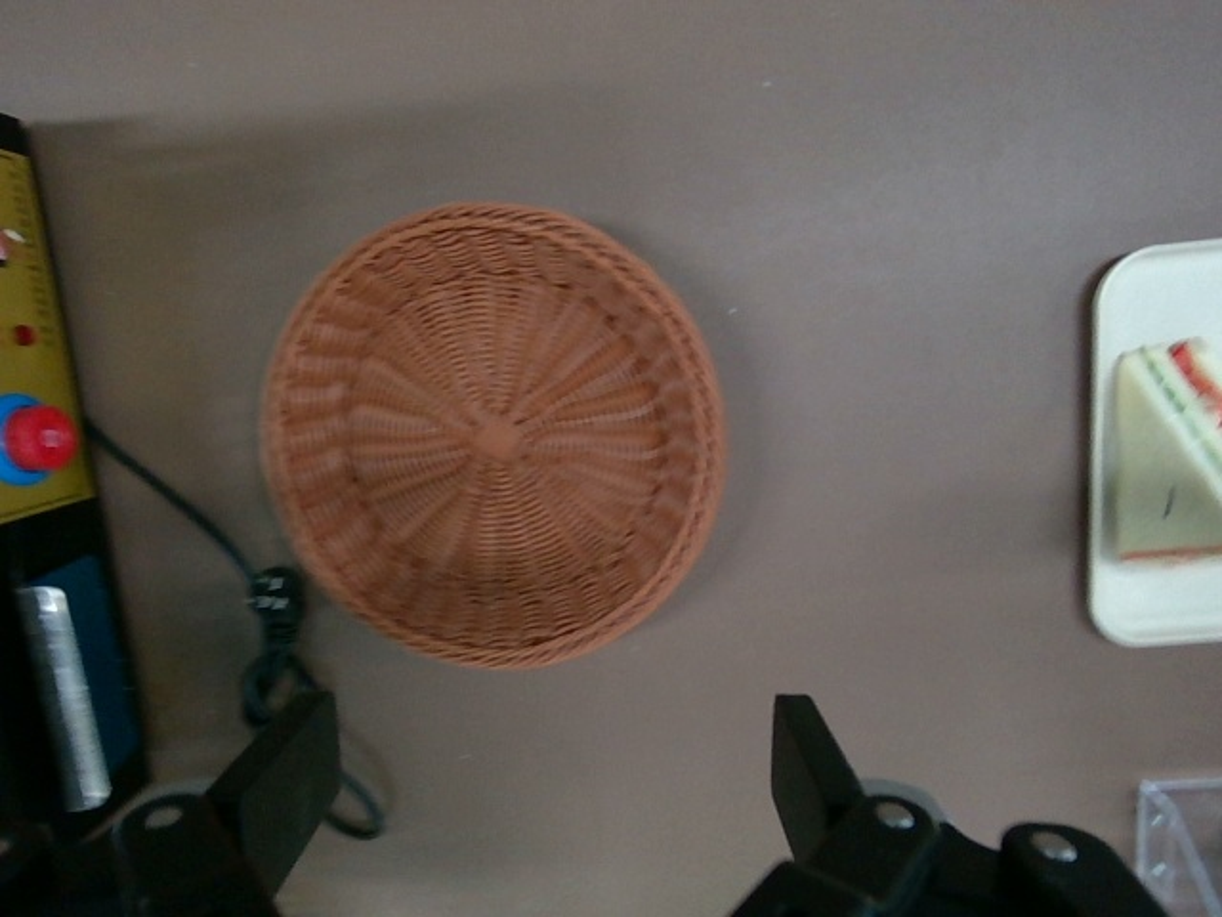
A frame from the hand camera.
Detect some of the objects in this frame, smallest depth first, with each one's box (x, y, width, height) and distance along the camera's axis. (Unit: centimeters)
- yellow and black device: [0, 115, 147, 722], 46.8 cm
- white rectangular plate: [1088, 241, 134, 405], 47.1 cm
- sandwich: [1111, 338, 111, 224], 47.8 cm
- brown wicker basket: [263, 204, 463, 465], 50.4 cm

